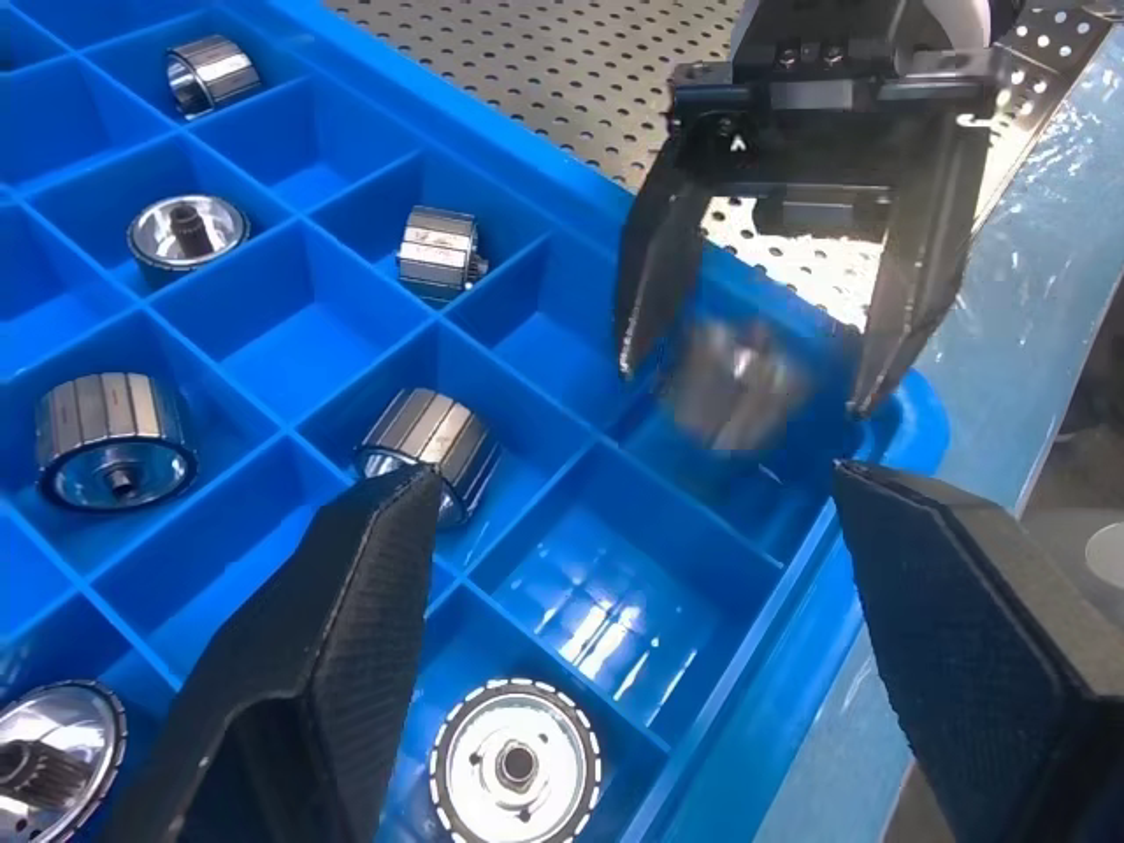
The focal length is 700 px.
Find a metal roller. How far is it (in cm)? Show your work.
Pixel: (115, 452)
Opposite edges: (116, 373), (116, 510)
Size in pixels = 510 - 373 = 137 px
Real size: about 3.6 cm
Distance = focal length * real size / size in pixels = 700 * 3.6 / 137 = 18.4 cm
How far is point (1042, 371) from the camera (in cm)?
27.1
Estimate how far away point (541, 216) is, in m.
0.218
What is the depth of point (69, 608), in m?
0.141
